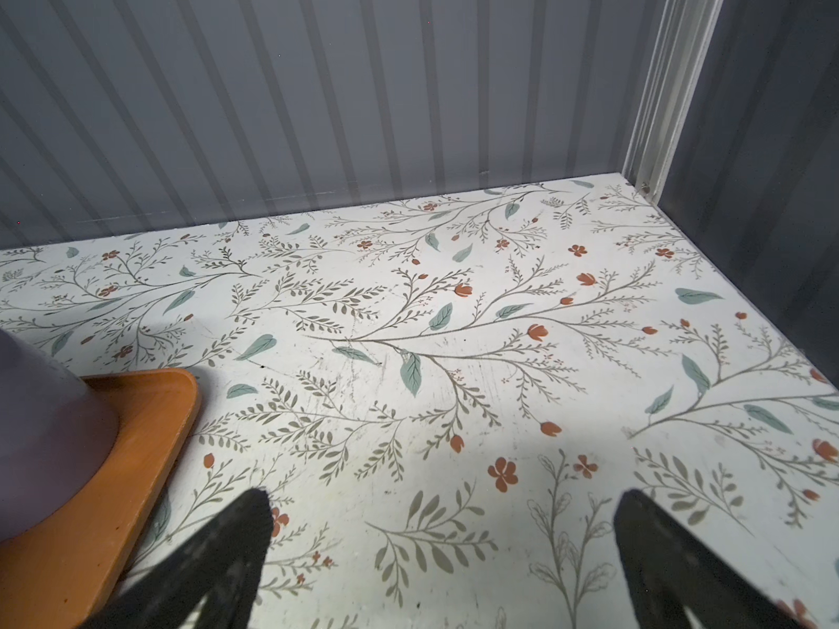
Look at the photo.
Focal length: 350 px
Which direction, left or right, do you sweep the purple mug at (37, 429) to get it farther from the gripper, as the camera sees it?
left
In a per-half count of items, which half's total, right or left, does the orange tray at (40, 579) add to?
left
